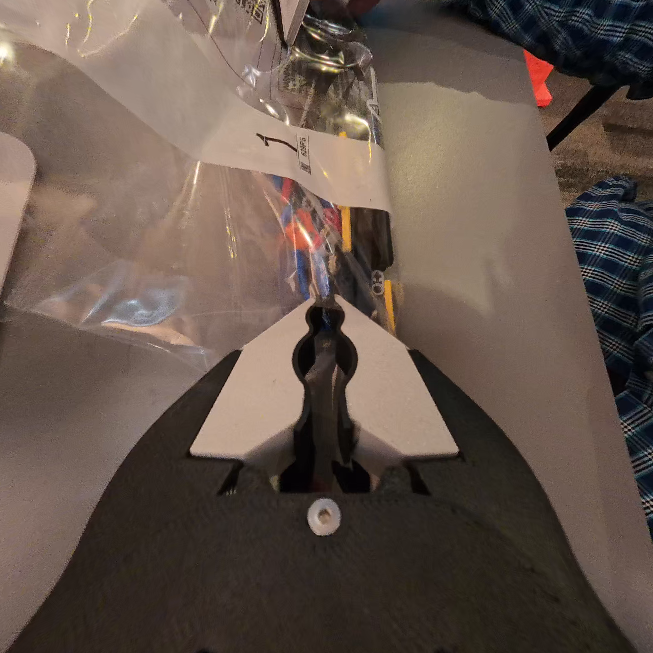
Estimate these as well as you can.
Along the viewing direction, how far away is the grey table at pixel 459,212? (Unit: centimeters)
19.4 cm
Along the viewing direction, how far away is point 623,444? (Unit: centimeters)
16.4 cm
Along the viewing direction, how far away is point 403,236? (Unit: centimeters)
18.3 cm
Along the viewing direction, how far away is point 7,281? (Unit: centimeters)
14.4 cm
Along the viewing direction, how far away is point 638,641? (Unit: centimeters)
13.8 cm
Along the viewing direction, how far away is point 170,444? (Unit: centimeters)
6.5 cm
Estimate how far the grey table at pixel 459,212 lies from point 623,444 in the physical scene. (Unit: centimeters)
17.5 cm
What is the distance between the camera and point 479,186? (Unit: centimeters)
20.3 cm
